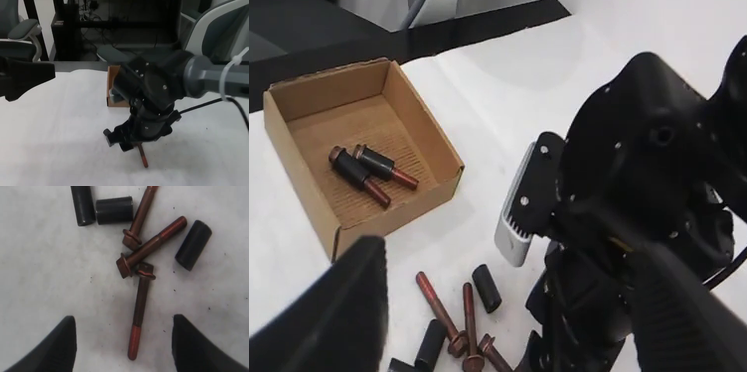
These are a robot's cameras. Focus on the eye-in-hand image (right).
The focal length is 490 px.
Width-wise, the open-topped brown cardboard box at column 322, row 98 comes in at 13.8 centimetres.
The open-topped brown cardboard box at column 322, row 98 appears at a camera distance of 47.8 centimetres.
